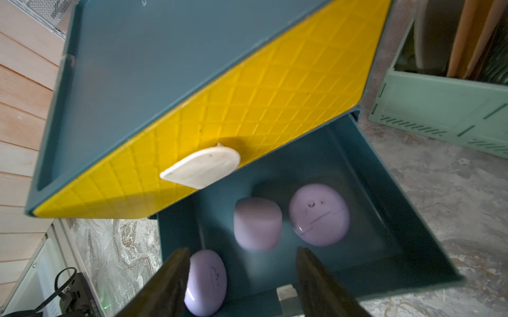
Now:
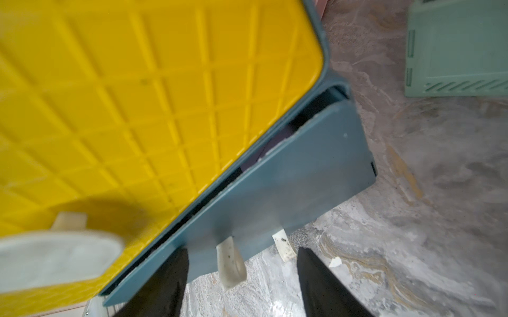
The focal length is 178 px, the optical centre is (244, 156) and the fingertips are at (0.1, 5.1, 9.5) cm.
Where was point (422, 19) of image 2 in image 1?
[391, 79]
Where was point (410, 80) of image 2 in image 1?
[373, 110]
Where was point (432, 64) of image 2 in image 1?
[388, 105]
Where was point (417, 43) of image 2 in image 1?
[385, 91]
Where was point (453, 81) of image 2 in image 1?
[395, 118]
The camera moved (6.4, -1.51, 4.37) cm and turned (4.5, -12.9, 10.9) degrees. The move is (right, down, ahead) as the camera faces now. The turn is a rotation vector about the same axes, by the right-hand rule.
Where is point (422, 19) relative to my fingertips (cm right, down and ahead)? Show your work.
Same point in image 1: (391, 79)
Lens distortion: small
Without the rotation = (391, 79) rotated by (-4.5, 12.9, -10.9) degrees = (444, 43)
Parallax in y = 43 - 19 = 24 px
Pixels from centre = 43 - 156 = -113 px
Depth = (focal length × move down - pixels from centre × move ahead) / parallax = (178 × (-1.51) - (-113) × 4.37) / 24 = (-268.78 - (-493.81)) / 24 = 225.03 / 24 = 9.4 cm
Right of the camera ≈ 9.5 cm
Down from the camera ≈ -6.8 cm
Offset = (right, down, depth) - fingertips = (9.5, -6.8, 9.4) - (0.1, 5.1, 9.5) = (9.4, -11.9, -0.1) cm
If I closed now, would that point be between the fingertips? no
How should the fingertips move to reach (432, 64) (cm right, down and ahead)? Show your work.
Same point in image 1: (388, 105)
Lens distortion: small, but non-square pixels can throw off triangulation
Depth ≈ 12.4 cm
Right of the camera ≈ 13.2 cm
Down from the camera ≈ -6.0 cm
Offset = (right, down, depth) - fingertips = (13.2, -6.0, 12.4) - (0.1, 5.1, 9.5) = (13.1, -11.1, 2.9) cm
If I closed now, would that point be between the fingertips? no
